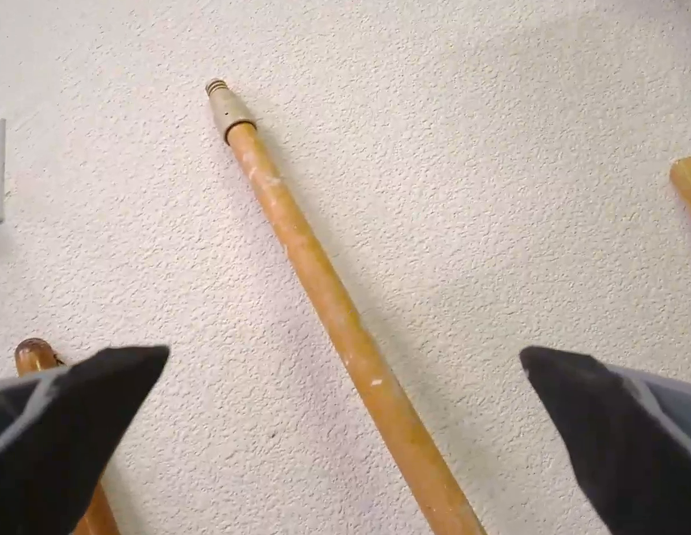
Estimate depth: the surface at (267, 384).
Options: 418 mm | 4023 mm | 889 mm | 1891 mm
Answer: 418 mm
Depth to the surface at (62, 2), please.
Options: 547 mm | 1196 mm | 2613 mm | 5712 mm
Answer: 547 mm
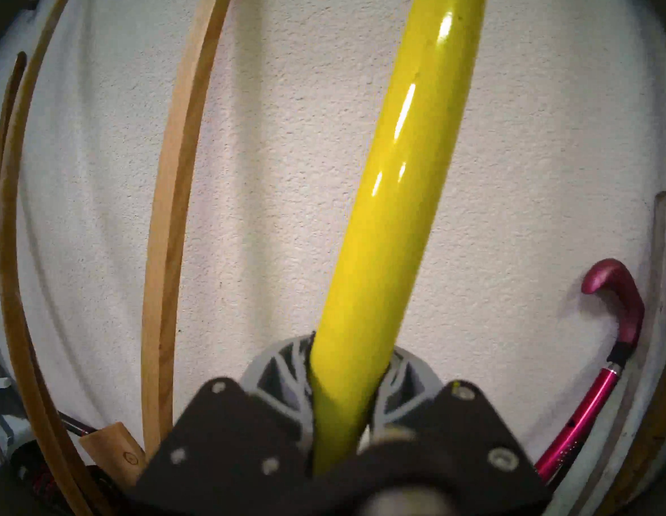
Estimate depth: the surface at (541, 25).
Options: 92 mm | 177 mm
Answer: 177 mm
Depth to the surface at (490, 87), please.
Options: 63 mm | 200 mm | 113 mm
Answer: 200 mm
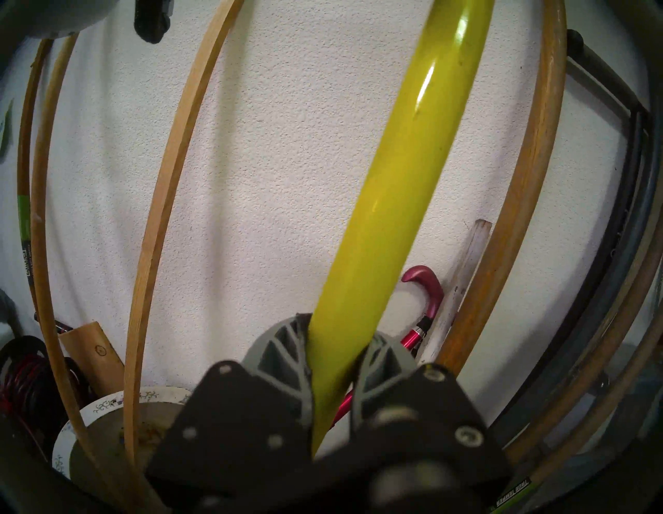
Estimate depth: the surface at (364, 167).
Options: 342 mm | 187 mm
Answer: 342 mm
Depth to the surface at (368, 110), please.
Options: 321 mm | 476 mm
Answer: 321 mm
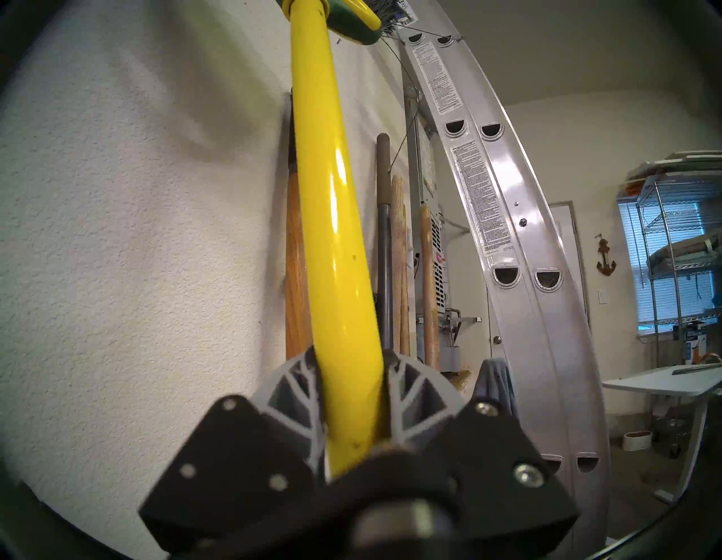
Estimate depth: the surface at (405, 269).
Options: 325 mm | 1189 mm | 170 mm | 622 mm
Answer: 622 mm
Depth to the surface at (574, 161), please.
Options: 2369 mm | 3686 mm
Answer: 2369 mm
